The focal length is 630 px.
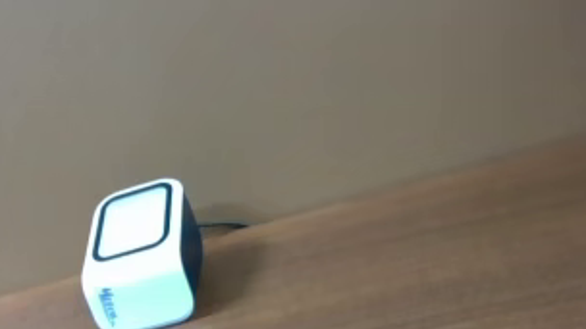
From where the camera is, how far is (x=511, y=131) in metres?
0.608

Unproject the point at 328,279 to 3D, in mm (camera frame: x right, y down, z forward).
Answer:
(28, 93, 498)

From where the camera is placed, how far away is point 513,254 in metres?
0.456

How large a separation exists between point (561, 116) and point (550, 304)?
26.5cm

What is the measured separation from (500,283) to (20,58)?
46.4 centimetres

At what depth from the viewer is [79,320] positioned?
56.4 cm

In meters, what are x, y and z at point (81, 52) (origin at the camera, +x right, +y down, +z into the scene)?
(-0.196, -0.102, 0.584)

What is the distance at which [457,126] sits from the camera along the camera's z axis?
60.7 centimetres

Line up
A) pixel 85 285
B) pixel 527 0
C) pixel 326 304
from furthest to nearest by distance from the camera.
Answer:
pixel 527 0 → pixel 85 285 → pixel 326 304

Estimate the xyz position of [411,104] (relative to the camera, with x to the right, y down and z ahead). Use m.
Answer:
(0.110, -0.054, 0.600)

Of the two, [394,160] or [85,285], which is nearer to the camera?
[85,285]

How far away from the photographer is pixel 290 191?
0.633 m

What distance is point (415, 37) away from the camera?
57.8 cm

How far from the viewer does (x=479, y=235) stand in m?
0.493

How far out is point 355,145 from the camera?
0.614 meters

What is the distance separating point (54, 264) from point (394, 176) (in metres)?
0.375

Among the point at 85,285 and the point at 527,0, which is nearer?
the point at 85,285

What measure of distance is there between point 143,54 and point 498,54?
0.322m

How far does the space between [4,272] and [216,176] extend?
268 millimetres

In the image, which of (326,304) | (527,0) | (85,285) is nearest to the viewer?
(326,304)

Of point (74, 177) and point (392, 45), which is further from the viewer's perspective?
point (74, 177)

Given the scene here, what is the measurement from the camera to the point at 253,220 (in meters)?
0.645

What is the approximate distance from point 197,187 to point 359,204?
0.163 metres
